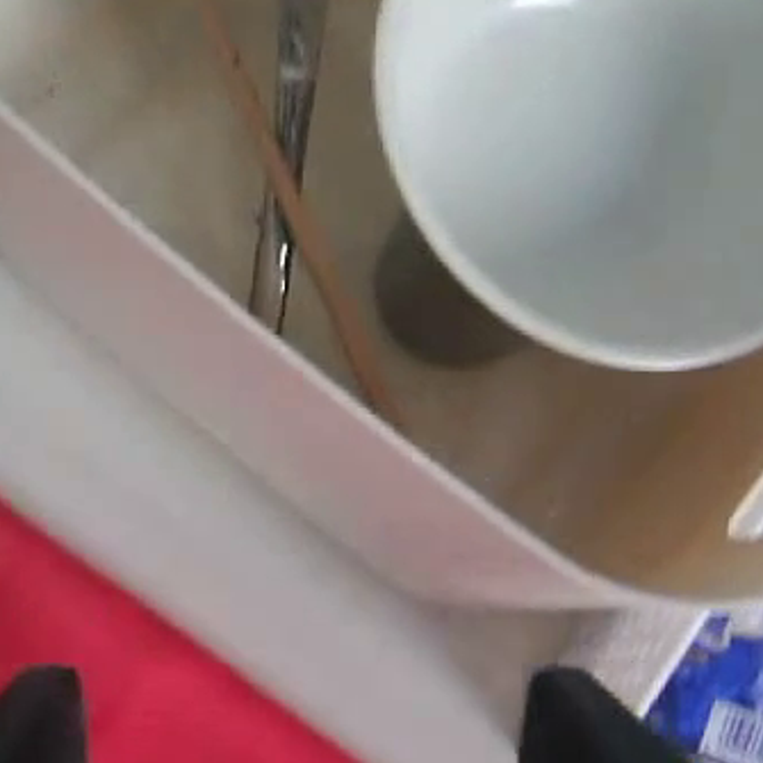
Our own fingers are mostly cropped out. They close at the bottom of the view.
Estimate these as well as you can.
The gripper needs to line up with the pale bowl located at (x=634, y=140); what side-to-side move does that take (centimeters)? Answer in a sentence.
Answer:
The lateral offset of the pale bowl located at (x=634, y=140) from the gripper fingertips is 8.6 centimeters to the right.
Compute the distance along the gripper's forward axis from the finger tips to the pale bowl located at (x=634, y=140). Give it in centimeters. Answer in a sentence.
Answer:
The approach depth from the fingertips to the pale bowl located at (x=634, y=140) is about 19.3 centimeters.
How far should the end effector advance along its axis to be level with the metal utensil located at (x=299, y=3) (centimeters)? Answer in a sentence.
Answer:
Along where the gripper points, the separation between its tips and the metal utensil located at (x=299, y=3) is 22.2 centimeters.
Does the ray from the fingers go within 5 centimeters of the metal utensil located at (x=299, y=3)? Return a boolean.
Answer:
false
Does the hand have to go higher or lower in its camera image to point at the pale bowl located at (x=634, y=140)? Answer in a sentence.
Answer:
To face the pale bowl located at (x=634, y=140) head-on, the arm should shift in its camera frame up.
